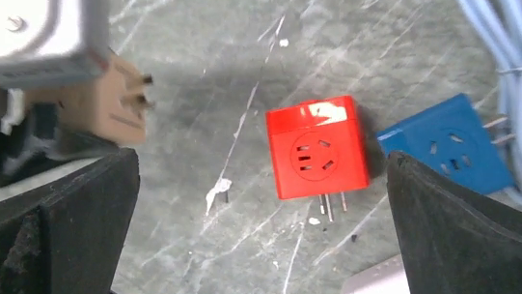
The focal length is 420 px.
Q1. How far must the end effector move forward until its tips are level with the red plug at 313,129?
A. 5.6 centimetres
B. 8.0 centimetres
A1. B

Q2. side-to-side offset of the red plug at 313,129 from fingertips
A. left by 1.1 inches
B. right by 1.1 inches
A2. B

